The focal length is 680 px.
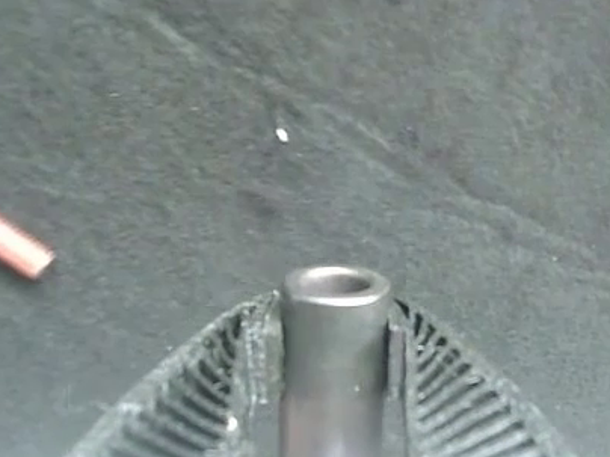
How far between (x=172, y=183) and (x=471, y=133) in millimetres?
86

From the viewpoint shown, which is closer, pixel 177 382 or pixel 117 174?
pixel 177 382

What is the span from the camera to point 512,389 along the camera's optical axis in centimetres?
9.8

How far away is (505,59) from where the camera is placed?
19.4 centimetres

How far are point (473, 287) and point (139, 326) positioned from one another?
0.094 metres

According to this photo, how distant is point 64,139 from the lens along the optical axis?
0.630 feet

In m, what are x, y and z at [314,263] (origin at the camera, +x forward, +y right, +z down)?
(0.193, 0.003, 0.010)

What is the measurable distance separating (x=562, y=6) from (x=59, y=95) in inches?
5.72

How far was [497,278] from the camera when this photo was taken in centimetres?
19.4

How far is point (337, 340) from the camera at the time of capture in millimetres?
114

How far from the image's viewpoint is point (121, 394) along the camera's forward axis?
0.631 feet

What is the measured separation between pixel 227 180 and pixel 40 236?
2.02 inches

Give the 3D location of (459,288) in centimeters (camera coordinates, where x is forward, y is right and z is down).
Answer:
(19.4, 4.5, 1.8)

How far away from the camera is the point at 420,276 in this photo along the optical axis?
0.194 m

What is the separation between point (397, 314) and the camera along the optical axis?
121 millimetres

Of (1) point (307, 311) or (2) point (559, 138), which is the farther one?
(2) point (559, 138)

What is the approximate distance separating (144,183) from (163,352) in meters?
0.047

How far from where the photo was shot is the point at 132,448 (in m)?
0.091

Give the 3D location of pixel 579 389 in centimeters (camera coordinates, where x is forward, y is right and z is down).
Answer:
(19.4, 8.0, 4.7)

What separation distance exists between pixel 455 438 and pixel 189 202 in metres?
0.120

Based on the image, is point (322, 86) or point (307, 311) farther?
point (322, 86)
